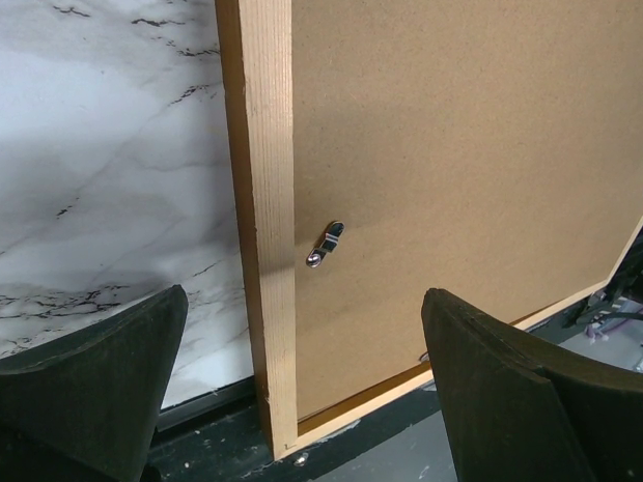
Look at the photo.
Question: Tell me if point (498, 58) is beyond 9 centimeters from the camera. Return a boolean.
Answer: true

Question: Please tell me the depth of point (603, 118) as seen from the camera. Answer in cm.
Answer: Depth: 23.4 centimeters.

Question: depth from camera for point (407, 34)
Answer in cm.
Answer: That's 14.3 centimeters.

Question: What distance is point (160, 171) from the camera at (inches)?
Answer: Approximately 5.2 inches.

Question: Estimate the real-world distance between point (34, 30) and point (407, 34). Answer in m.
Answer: Looks like 0.111 meters.

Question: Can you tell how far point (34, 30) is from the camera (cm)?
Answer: The camera is 10.0 centimeters from point (34, 30).

